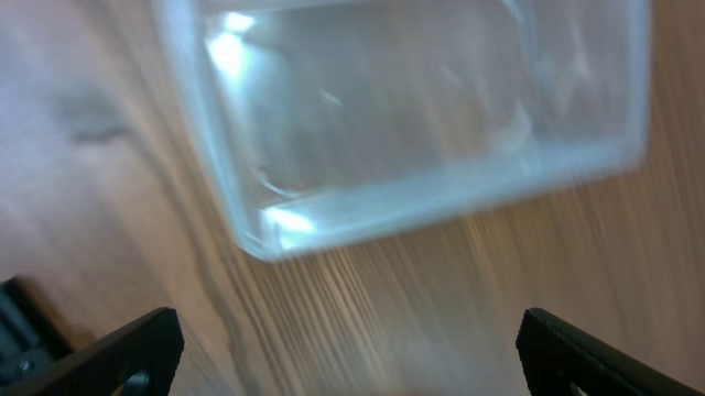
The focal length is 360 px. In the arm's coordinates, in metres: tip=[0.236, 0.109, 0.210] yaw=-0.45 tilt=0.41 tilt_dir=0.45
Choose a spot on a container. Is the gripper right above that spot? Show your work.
Container: pixel (392, 114)
Going straight down, the gripper lands at: (283, 201)
Error right in the image ≈ 0.098 m
Error up in the image ≈ 0.077 m
Image right, in the arm's axes = (cos(yaw), sin(yaw)) = (cos(-0.45), sin(-0.45)) = (0.900, -0.435)
Image up, in the arm's axes = (-sin(yaw), cos(yaw)) = (0.435, 0.900)
Move = error right × image right + error up × image up = 0.098 × (0.900, -0.435) + 0.077 × (0.435, 0.900) = (0.122, 0.027) m
Target = tip + move = (0.236, 0.109) + (0.122, 0.027) = (0.358, 0.136) m
Distance to move = √(0.122² + 0.027²) = 0.125 m
Lined up (within 0.02 m)? 0.125 ≥ 0.02, so no
